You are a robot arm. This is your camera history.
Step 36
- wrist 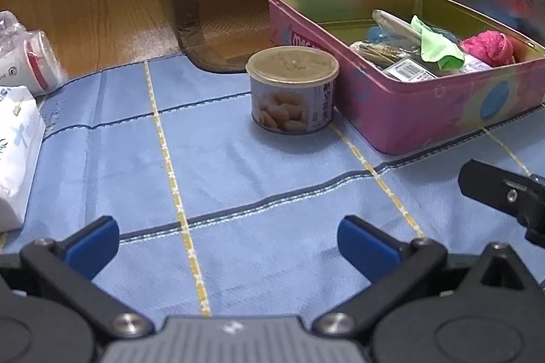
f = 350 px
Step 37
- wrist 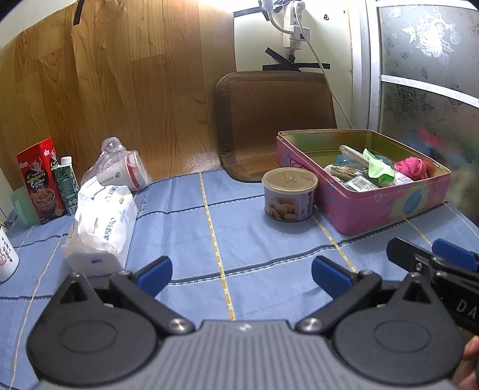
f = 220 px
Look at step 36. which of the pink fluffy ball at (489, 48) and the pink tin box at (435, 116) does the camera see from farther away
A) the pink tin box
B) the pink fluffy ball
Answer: B
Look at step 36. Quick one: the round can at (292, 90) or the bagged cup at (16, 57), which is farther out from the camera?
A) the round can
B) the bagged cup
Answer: B
